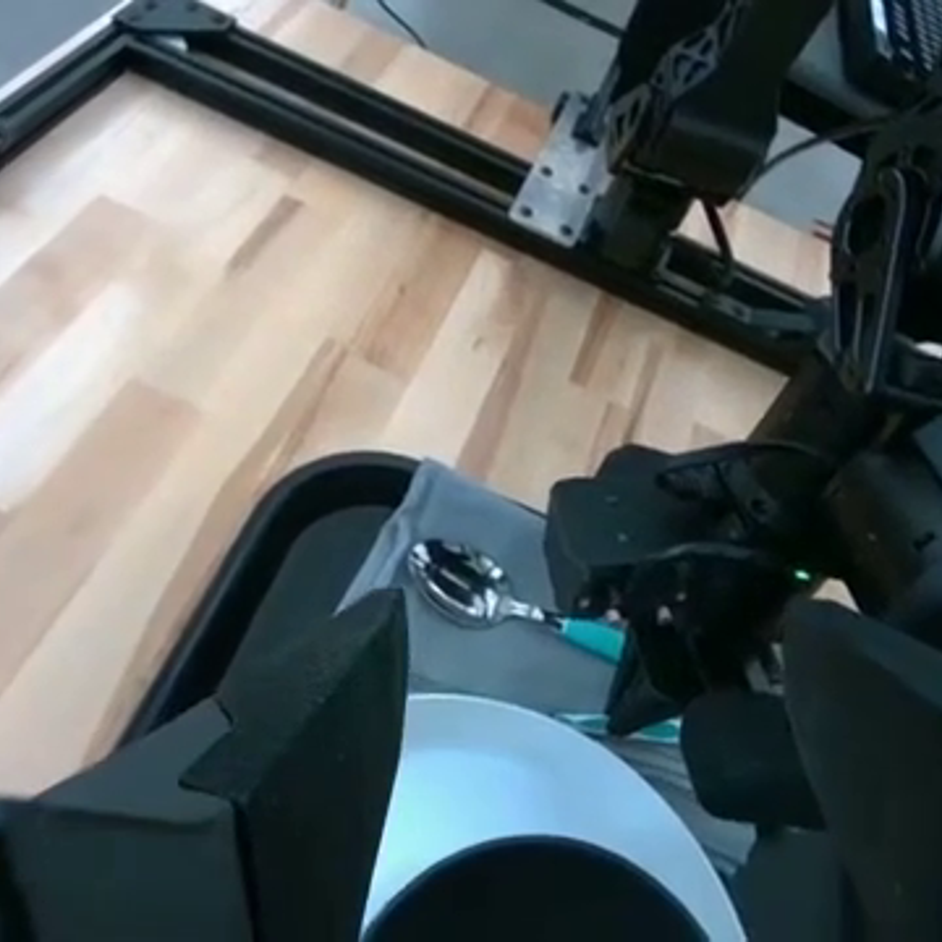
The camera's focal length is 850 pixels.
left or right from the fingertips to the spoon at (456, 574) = left
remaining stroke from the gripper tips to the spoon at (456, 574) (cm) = 28.6
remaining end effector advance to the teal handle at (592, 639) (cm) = 28.3
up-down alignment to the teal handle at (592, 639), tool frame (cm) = 17.0 down
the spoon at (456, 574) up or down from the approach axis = down
